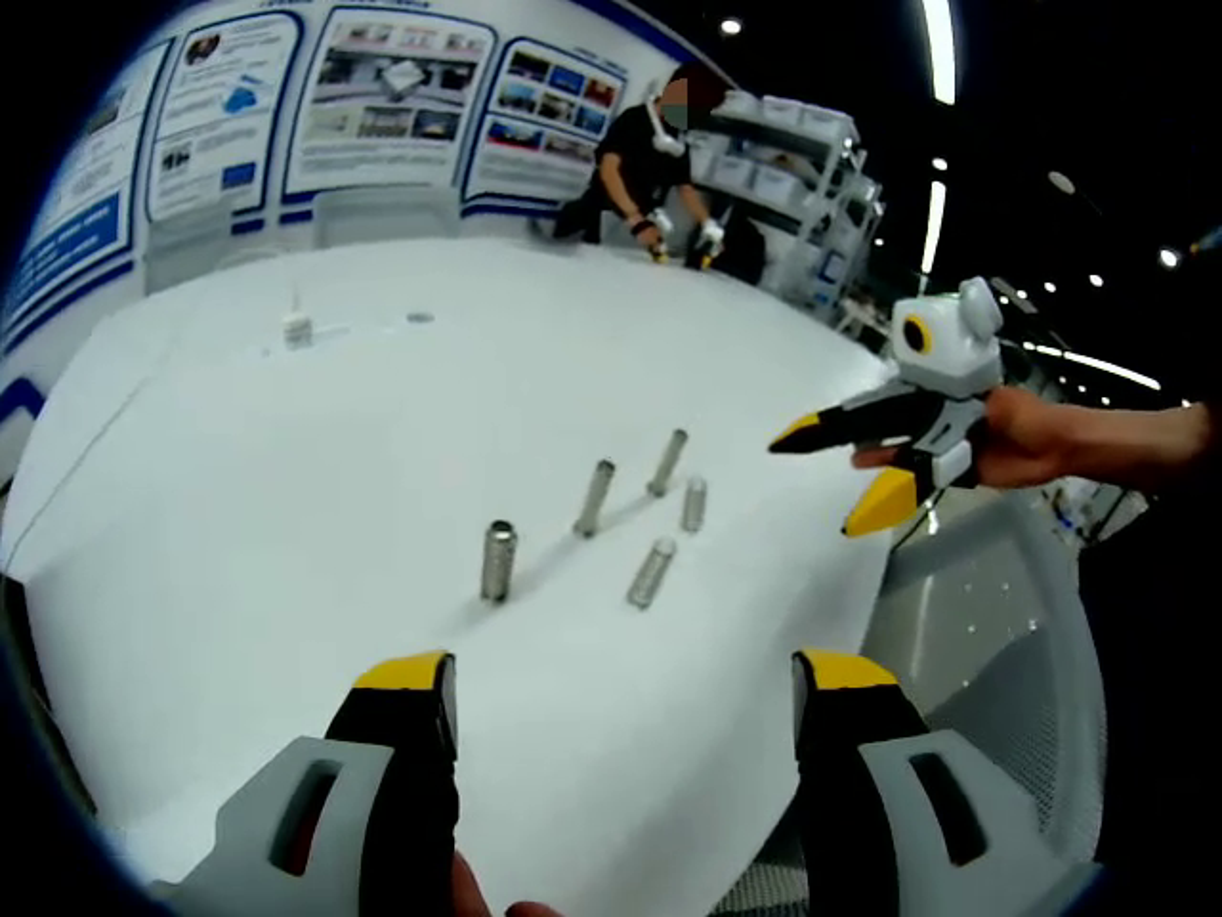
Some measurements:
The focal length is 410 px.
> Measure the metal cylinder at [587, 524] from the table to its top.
2.3 in
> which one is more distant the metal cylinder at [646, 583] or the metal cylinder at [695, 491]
the metal cylinder at [695, 491]
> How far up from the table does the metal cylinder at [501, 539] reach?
2.3 in
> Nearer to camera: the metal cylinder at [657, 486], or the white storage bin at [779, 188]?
the metal cylinder
